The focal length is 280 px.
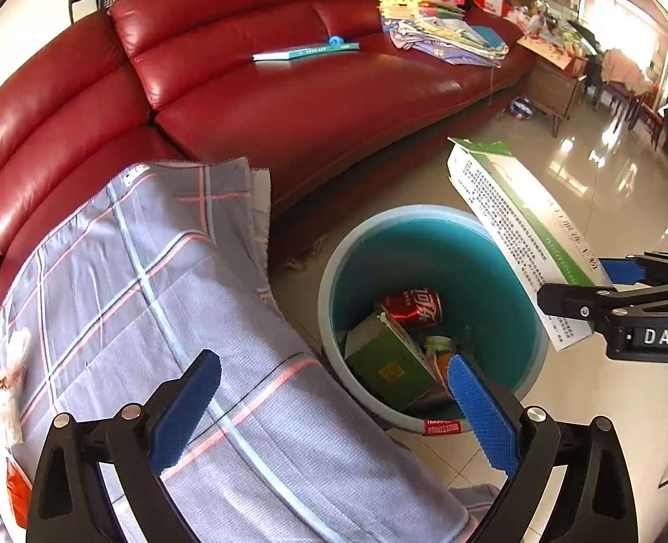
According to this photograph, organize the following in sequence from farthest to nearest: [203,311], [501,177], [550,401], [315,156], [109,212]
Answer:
[550,401]
[315,156]
[109,212]
[203,311]
[501,177]

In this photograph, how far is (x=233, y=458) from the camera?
5.47 inches

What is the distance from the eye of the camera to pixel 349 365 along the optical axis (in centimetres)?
29.6

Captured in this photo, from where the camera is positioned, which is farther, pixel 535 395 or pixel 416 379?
pixel 535 395

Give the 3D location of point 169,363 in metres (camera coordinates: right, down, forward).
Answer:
(-0.120, 0.067, 0.173)

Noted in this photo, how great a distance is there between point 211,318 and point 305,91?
53.8cm

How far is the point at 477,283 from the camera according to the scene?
0.329 meters

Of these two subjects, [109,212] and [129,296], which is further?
[109,212]

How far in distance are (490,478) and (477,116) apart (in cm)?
114.1

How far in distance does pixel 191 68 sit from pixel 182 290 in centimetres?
82.7

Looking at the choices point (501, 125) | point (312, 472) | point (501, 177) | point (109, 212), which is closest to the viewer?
point (312, 472)

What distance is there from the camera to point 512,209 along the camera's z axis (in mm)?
146

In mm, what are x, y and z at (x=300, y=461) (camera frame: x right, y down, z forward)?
(-19, 112, 138)

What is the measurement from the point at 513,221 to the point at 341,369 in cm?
16.9

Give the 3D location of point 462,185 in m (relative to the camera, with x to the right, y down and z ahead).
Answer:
(0.092, -0.062, 0.181)

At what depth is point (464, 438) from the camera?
52.3 centimetres

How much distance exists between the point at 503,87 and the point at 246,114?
1.061 metres

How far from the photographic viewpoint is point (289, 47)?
0.759m

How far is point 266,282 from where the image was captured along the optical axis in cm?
39.5

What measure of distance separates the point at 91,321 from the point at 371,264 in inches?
12.39

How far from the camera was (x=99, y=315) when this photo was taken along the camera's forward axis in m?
0.197

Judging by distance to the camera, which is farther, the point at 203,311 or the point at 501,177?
the point at 203,311

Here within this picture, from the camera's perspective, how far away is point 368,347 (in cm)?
29.4
